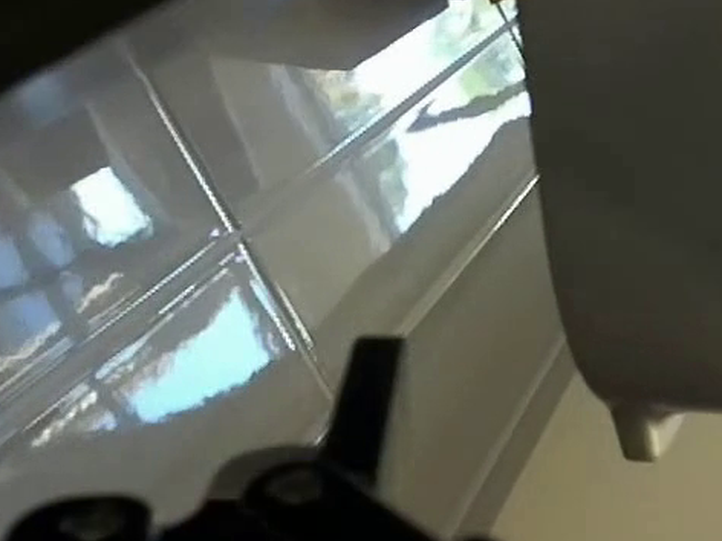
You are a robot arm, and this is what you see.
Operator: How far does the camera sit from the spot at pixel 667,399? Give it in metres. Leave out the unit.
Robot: 0.202
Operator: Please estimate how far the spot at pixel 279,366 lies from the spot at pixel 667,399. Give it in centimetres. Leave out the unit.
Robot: 40.2
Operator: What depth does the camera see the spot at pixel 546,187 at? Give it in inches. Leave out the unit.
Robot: 7.0
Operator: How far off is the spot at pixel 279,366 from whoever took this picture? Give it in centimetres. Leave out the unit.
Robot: 59.2
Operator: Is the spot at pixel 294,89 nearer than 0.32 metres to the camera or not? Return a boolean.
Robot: false
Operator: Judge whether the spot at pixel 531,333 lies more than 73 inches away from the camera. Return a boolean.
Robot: false
